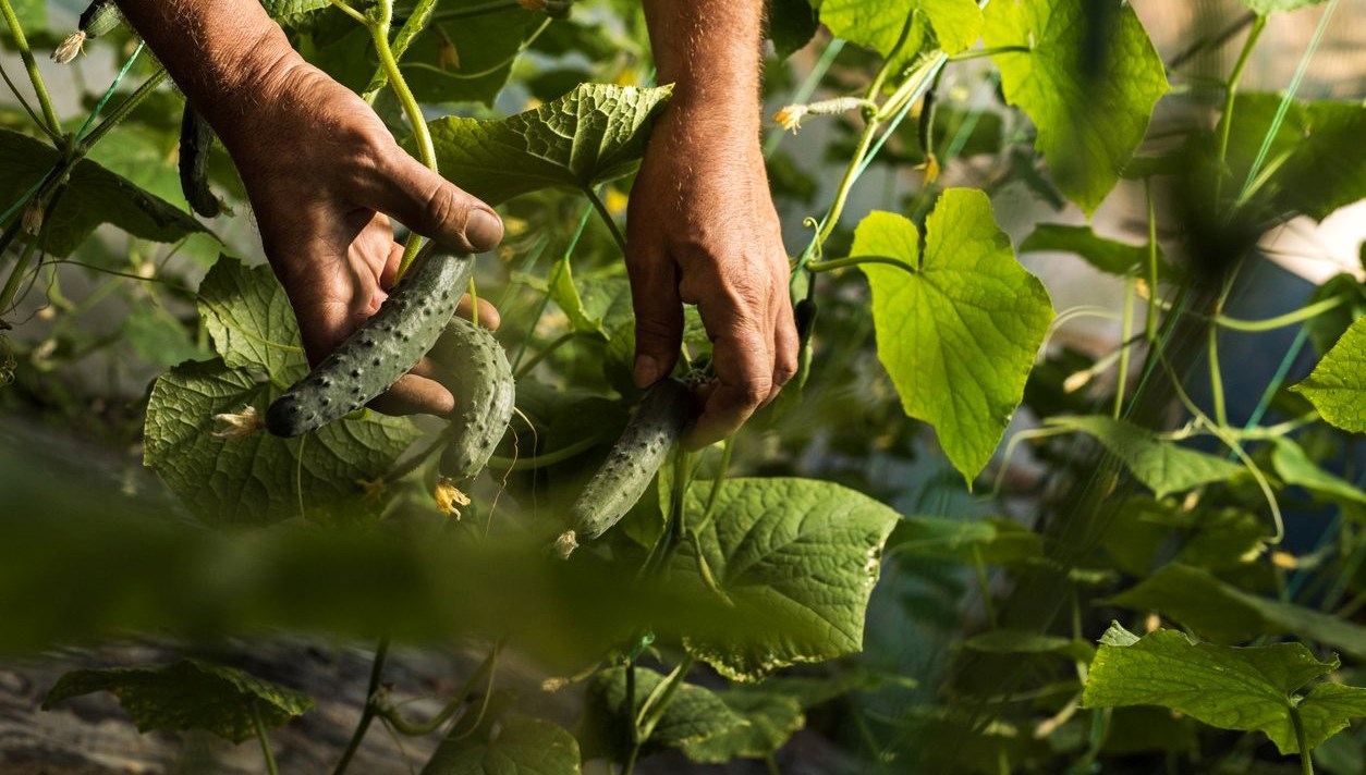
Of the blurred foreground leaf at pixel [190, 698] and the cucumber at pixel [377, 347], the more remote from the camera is the blurred foreground leaf.
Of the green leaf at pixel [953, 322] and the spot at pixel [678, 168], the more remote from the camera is the green leaf at pixel [953, 322].
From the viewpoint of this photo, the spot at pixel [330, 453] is 40.8in away.
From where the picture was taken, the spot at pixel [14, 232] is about 38.4in away.
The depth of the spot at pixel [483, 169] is 37.8in.
